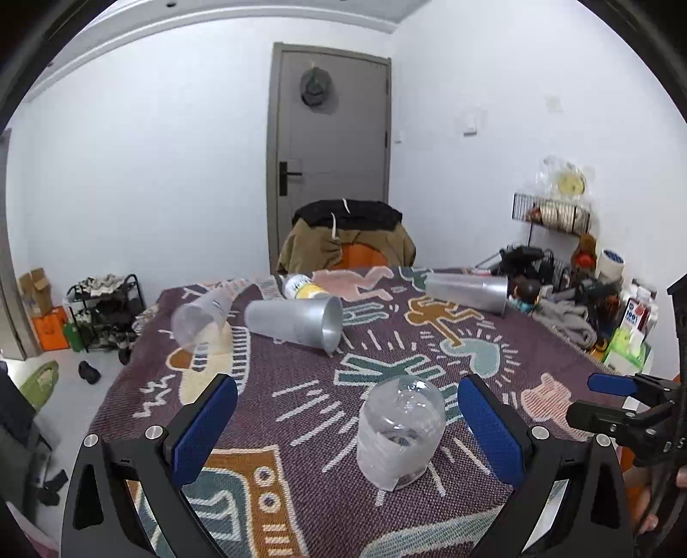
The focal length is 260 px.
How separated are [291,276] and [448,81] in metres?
1.394

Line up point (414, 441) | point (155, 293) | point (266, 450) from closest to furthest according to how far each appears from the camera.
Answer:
point (414, 441) < point (266, 450) < point (155, 293)

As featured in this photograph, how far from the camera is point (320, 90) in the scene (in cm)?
129.7

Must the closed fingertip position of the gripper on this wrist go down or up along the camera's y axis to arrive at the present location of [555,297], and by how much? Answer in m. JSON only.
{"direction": "up", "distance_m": 0.037}

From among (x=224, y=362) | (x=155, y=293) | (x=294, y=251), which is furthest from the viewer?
(x=155, y=293)

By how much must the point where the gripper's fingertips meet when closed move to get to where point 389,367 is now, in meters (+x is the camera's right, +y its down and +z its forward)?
(0.062, 0.064, 0.237)

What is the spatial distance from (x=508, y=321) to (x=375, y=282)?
32.4cm

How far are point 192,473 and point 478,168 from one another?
1.343 meters

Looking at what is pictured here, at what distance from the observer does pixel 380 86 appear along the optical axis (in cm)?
148.0

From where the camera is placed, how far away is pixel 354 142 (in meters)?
1.630

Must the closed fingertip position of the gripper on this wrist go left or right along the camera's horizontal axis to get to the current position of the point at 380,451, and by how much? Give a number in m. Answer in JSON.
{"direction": "right", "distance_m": 0.025}

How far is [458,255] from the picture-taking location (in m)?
1.266

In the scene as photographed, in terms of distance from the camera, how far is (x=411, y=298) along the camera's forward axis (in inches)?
22.95

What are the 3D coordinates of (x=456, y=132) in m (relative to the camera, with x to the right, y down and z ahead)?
(0.567, -0.850, 1.080)

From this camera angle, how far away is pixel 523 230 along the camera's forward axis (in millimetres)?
861

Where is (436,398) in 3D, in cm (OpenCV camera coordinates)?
(6.7, 7.4, 17.8)

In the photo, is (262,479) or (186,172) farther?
(186,172)

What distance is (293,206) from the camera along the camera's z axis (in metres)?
1.689

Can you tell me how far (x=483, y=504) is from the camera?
0.166m

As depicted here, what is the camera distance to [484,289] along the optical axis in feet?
1.652

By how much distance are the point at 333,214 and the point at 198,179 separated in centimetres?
100.7

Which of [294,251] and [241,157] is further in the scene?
[241,157]

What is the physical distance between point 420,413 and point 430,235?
145.4cm

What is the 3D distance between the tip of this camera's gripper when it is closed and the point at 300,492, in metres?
0.159

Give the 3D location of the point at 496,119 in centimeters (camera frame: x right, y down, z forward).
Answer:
(65.8, -78.0, 82.2)

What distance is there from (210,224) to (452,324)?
1.623m

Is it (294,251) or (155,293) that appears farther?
(155,293)
